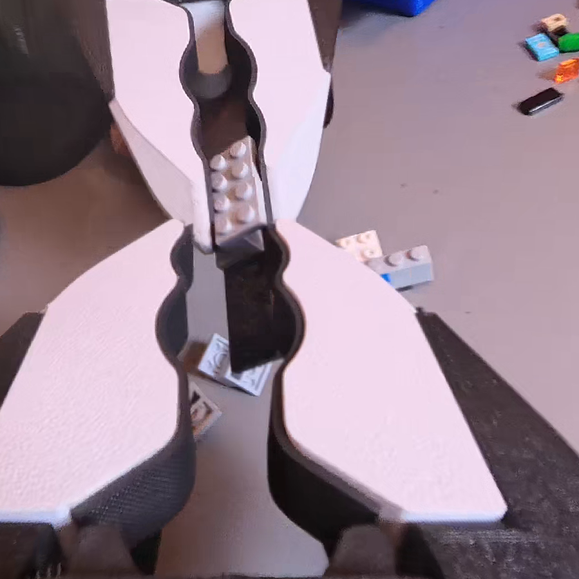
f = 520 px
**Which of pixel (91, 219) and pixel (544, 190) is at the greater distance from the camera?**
Pixel (91, 219)

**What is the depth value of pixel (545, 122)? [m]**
~0.237 metres

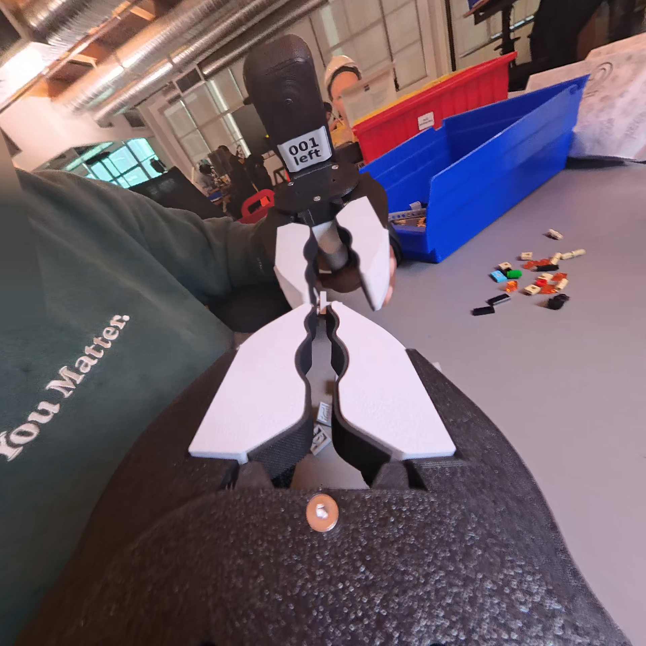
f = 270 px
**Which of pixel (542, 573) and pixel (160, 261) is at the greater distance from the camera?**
Pixel (160, 261)

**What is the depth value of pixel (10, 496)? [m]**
~0.153 metres

